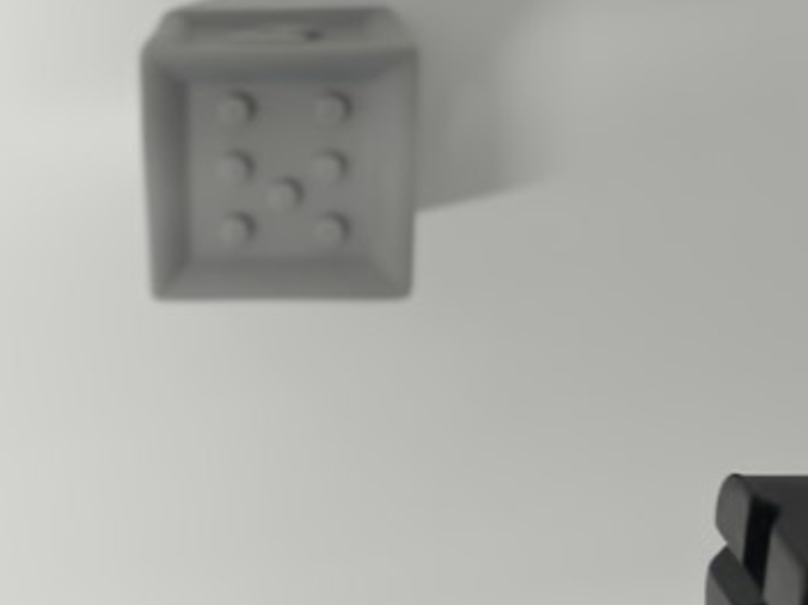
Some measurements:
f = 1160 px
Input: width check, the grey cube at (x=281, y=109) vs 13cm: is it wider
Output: No
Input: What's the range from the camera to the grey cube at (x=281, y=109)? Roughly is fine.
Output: 23cm
